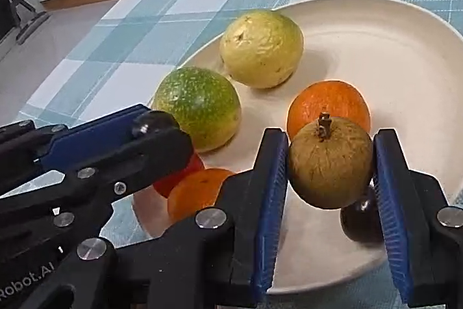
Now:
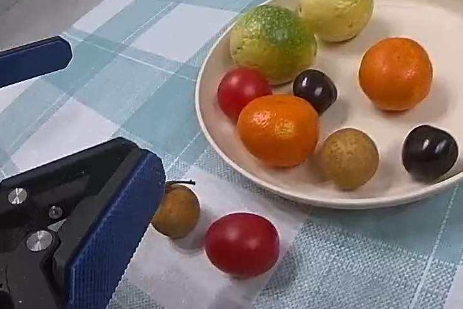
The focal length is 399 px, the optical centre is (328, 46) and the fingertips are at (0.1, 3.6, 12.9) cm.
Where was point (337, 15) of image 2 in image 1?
[260, 63]
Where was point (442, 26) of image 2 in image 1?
[382, 47]
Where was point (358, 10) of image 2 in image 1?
[283, 51]
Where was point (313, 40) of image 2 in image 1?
[235, 98]
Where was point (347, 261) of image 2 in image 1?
out of view
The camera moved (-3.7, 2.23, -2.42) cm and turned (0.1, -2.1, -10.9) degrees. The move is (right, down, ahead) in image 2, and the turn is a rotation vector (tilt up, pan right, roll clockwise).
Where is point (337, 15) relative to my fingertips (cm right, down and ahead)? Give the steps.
Same point in image 1: (260, 63)
Lens distortion: small
Corrected for the turn = (260, 63) rotated by (-0.1, 2.1, 10.9) degrees = (273, 52)
Disparity in x = 273 - 337 = -64 px
Pixels from centre = 273 - 328 = -55 px
Depth = (focal length * move right - pixels from centre * move ahead) / disparity = (399 * (-3.7) - (-55) * (-2.42)) / (-64) = (-1476.3 - 133.1) / (-64) = -1609.4 / (-64) = 25.1 cm
Right of the camera = (x - centre x) * depth / focal length = (337 - 328) * 25.1 / 399 = 0.6 cm
Down from the camera = (y - centre y) * depth / focal length = (15 - 46) * 25.1 / 399 = -2.0 cm
From the fingertips = (right, down, depth) - fingertips = (0.6, -2.0, 25.1) - (0.1, 3.6, 12.9) = (0.5, -5.6, 12.2) cm
Between the fingers? no
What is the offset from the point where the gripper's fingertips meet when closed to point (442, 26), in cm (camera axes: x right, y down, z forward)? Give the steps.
Same point in image 1: (382, 47)
Lens distortion: too large to triangulate
Estimated depth: about 26.9 cm
Right of the camera: about 7.9 cm
Down from the camera: about -1.4 cm
From the fingertips = (right, down, depth) - fingertips = (7.9, -1.4, 26.9) - (0.1, 3.6, 12.9) = (7.8, -5.0, 14.0) cm
Between the fingers? no
